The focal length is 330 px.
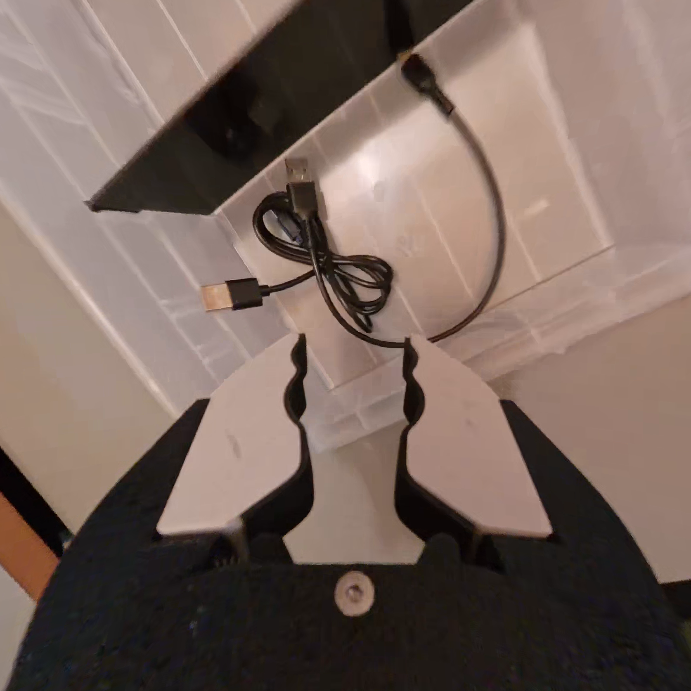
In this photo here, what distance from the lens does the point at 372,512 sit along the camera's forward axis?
25.0 centimetres

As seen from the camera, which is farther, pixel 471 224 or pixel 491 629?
pixel 471 224

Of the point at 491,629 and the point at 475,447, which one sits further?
the point at 475,447

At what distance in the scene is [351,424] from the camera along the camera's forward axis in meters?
0.178

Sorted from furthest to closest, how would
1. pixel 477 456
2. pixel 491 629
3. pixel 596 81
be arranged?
1. pixel 596 81
2. pixel 477 456
3. pixel 491 629

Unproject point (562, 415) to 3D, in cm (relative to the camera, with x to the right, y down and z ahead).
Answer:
(13.7, 4.5, 20.2)

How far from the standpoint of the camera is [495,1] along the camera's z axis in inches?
6.24

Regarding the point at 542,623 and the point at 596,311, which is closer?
the point at 542,623

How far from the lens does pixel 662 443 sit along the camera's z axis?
0.636ft

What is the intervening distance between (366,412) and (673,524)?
0.224 metres

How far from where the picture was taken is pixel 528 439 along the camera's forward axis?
0.077m

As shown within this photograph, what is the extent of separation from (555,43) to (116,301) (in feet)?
0.702

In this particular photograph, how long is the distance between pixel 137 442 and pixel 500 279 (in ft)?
0.974

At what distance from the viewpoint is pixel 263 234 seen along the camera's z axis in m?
0.184

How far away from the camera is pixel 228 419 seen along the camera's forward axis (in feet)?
0.279

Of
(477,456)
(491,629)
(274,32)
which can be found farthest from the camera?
(274,32)

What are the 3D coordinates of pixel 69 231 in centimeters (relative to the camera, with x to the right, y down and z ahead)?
(-10.0, -4.1, 12.8)

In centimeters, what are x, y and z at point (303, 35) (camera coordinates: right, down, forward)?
(-1.4, -10.4, 12.0)

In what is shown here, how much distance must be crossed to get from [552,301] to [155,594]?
179 millimetres

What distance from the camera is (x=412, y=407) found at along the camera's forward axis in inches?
4.01

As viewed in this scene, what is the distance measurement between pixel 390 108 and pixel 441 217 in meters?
0.059

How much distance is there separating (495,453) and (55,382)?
331mm

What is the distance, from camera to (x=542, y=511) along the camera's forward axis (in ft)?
0.200
